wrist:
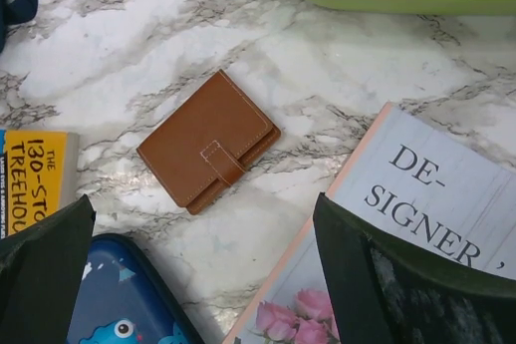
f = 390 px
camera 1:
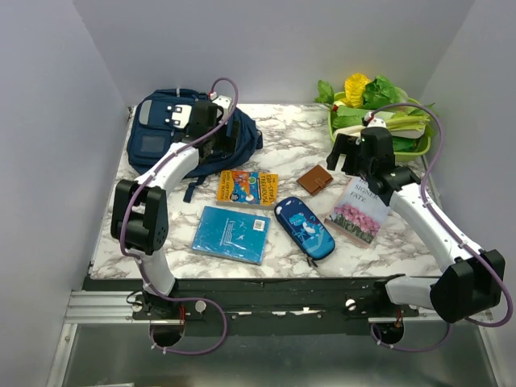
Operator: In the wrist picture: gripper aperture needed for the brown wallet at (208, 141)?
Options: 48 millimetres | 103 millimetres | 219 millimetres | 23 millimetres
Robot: 103 millimetres
